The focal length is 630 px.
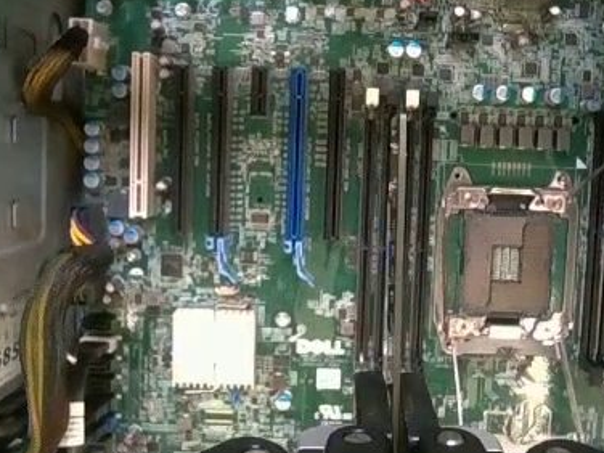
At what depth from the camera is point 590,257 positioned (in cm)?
33.8

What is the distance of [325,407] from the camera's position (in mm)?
354

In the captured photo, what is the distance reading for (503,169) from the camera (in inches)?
13.20

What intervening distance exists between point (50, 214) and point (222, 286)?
0.095 meters

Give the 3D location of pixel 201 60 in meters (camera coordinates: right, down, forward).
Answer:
(-0.053, -0.089, 0.338)

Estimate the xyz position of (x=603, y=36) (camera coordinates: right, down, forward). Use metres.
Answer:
(0.161, -0.102, 0.324)

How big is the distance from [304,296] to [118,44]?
0.168 metres

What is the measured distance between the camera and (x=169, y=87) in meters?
0.337

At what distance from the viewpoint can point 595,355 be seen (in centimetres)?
34.3

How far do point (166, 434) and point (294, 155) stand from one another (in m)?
0.171

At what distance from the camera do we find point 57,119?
0.318 meters

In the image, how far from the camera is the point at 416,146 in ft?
1.101

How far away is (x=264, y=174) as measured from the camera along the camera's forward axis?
341 millimetres

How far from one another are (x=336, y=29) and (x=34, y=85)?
151 mm

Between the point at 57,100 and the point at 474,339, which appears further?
the point at 474,339

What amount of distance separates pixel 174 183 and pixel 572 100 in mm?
219

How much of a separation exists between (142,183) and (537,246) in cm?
21.4

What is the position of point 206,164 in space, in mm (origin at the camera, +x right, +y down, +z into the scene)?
(-51, -33, 342)

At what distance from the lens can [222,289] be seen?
34.9 cm

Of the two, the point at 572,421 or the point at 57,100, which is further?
the point at 572,421

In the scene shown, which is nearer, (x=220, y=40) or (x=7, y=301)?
(x=7, y=301)
